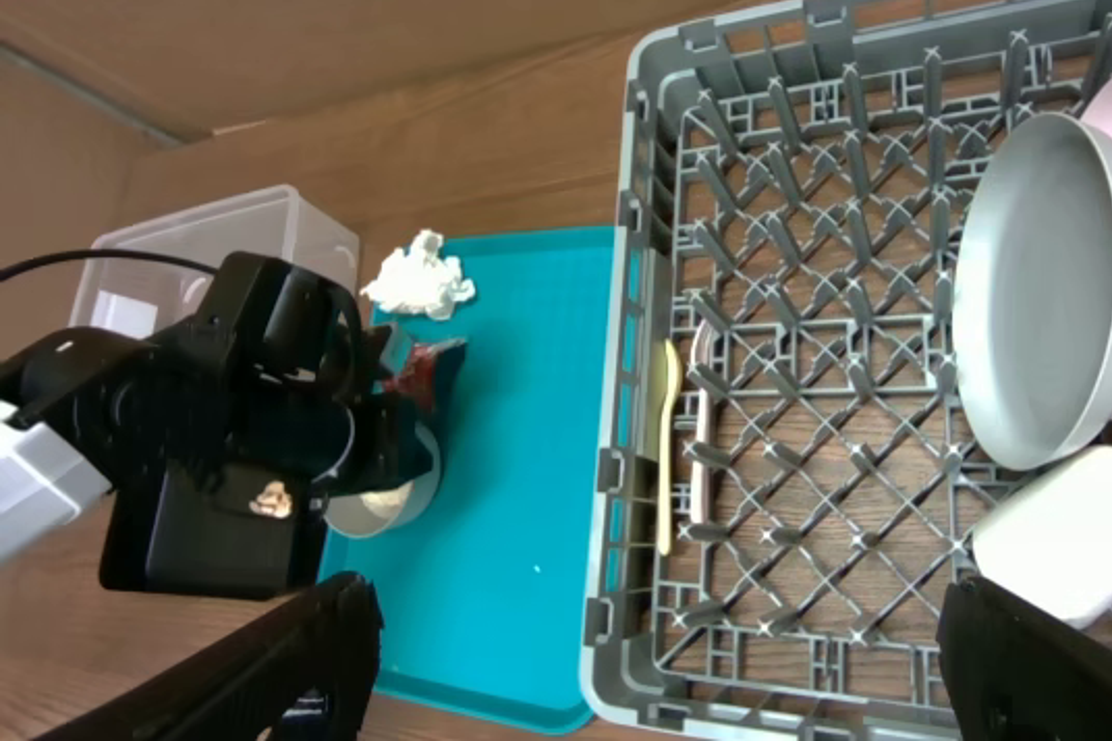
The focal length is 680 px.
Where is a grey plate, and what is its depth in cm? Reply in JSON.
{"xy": [1052, 281], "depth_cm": 36.2}
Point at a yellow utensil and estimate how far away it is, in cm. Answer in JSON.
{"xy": [671, 366], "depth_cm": 50.8}
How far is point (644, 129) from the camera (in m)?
0.523
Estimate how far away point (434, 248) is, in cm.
65.5
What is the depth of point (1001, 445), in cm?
37.8
